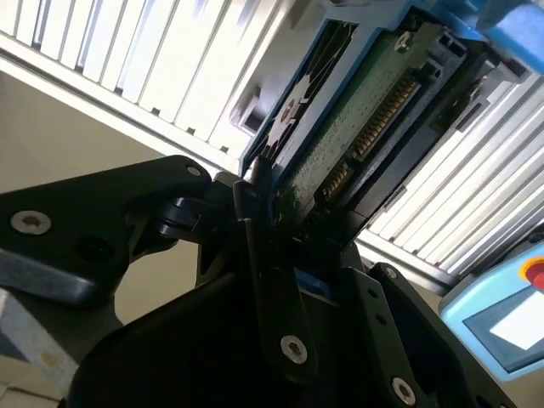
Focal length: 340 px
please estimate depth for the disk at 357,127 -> Around 10.2cm
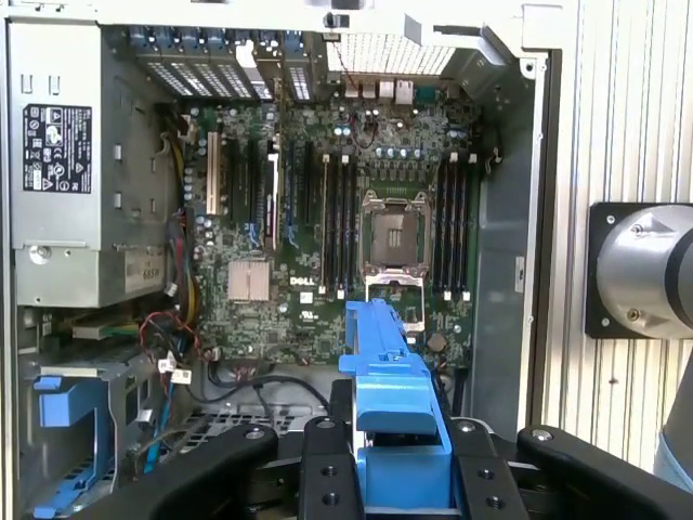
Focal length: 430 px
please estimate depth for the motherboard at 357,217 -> Around 46.9cm
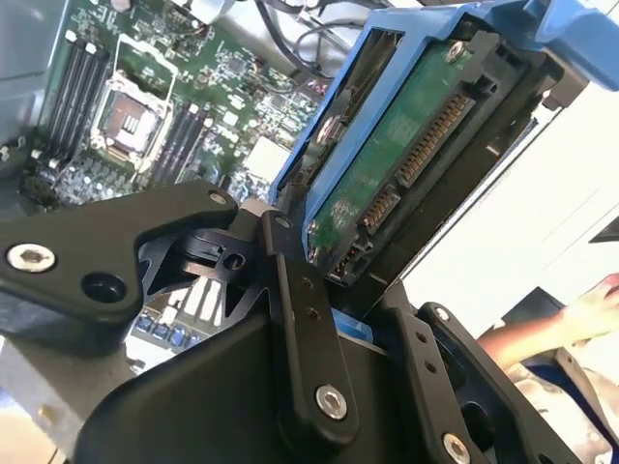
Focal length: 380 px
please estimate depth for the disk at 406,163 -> Around 9.9cm
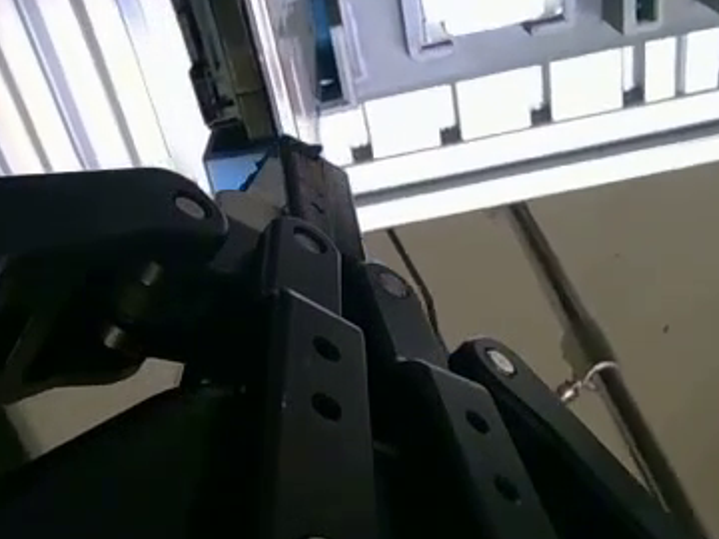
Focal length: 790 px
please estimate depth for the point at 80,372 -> Around 10.0cm
